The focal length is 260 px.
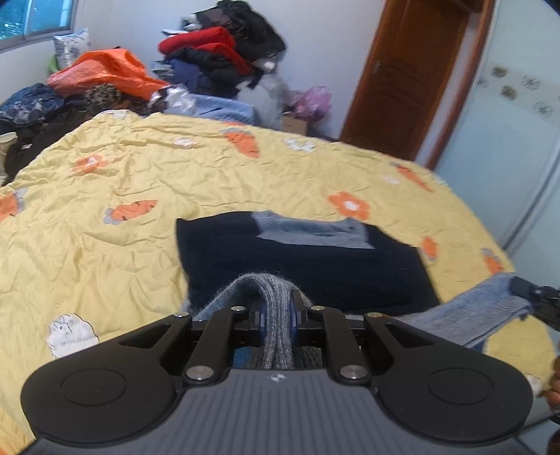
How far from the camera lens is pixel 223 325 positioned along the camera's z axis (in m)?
0.086

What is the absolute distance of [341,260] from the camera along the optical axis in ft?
1.249

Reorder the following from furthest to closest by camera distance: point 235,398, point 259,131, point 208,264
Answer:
point 259,131, point 208,264, point 235,398

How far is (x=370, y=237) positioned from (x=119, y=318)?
16.86 inches

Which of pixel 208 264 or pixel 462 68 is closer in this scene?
pixel 208 264

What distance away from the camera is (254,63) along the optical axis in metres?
1.682

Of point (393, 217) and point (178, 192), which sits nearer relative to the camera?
point (178, 192)

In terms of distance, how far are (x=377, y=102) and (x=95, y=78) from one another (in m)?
2.353

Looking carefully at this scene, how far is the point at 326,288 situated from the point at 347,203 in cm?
28.2

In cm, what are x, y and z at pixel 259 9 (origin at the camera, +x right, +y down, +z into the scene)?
(-15.4, -198.7, 169.6)

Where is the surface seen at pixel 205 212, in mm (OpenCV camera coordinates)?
(-117, -33, 418)

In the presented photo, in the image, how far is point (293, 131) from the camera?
6.728 ft

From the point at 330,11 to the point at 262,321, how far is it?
2.629 metres

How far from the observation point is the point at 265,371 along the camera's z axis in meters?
0.060

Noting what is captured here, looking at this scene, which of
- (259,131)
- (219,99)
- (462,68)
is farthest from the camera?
(462,68)

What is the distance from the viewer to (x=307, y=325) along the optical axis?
0.315 ft

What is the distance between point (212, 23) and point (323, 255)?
6.246ft

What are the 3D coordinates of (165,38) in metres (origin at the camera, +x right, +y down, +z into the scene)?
(-1.054, -1.831, 1.796)

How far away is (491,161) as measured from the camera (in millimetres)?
962

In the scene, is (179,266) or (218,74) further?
(218,74)

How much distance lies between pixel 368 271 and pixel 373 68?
2378 mm

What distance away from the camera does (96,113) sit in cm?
62.3

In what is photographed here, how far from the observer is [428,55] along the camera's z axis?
1.814 metres
